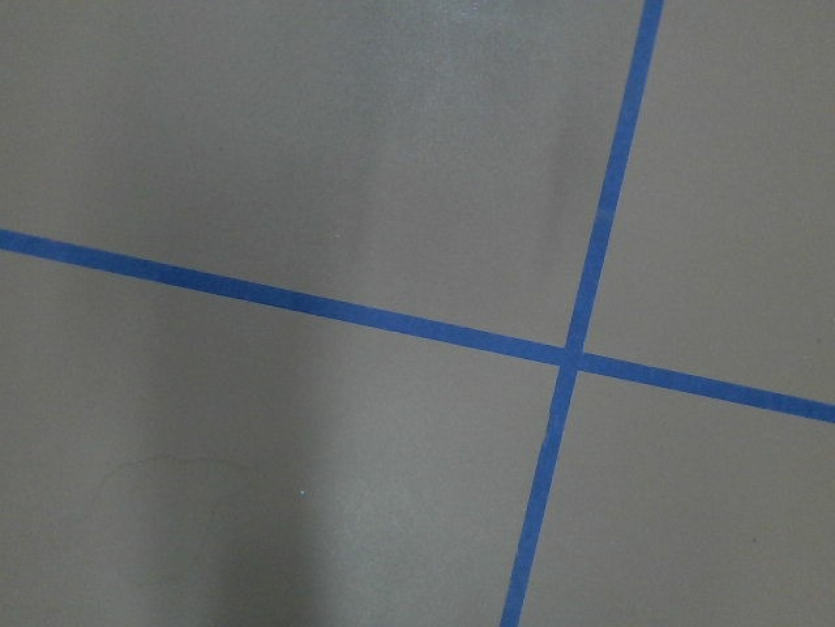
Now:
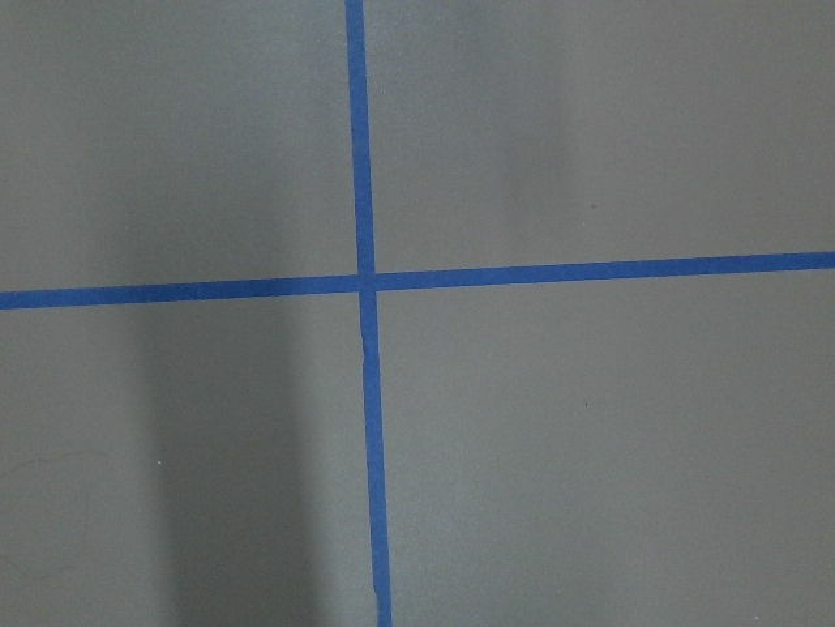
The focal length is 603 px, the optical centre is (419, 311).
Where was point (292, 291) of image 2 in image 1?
[492, 348]
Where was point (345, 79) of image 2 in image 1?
[608, 142]
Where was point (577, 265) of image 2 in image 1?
[784, 396]
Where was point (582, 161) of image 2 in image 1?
[819, 292]
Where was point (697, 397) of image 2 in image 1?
out of view
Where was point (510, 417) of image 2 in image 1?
[675, 533]
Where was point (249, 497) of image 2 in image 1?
[387, 550]
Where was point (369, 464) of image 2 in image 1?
[520, 546]
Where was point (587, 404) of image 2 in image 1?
[754, 538]
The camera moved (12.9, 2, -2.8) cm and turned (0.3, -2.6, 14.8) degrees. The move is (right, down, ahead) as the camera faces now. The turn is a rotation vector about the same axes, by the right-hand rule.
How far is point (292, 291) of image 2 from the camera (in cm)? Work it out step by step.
In image 1: (492, 348)
Lens distortion: small
Without the rotation = (492, 348) rotated by (-0.3, 2.6, -14.8) degrees = (527, 328)
Shift in x = 527 - 292 = 235 px
Pixels from centre = 527 - 419 = 108 px
Depth = (focal length * move right - pixels from centre * move ahead) / shift = (603 * 12.9 - 108 * (-2.8)) / 235 = (7778.7 - (-302.4)) / 235 = 8081.1 / 235 = 34.4 cm
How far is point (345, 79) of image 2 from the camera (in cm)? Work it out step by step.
In image 1: (608, 142)
Lens distortion: small
Without the rotation = (608, 142) rotated by (-0.3, 2.6, -14.8) degrees = (588, 96)
Shift in x = 588 - 345 = 243 px
Pixels from centre = 588 - 419 = 169 px
Depth = (focal length * move right - pixels from centre * move ahead) / shift = (603 * 12.9 - 169 * (-2.8)) / 243 = (7778.7 - (-473.2)) / 243 = 8251.9 / 243 = 34.0 cm
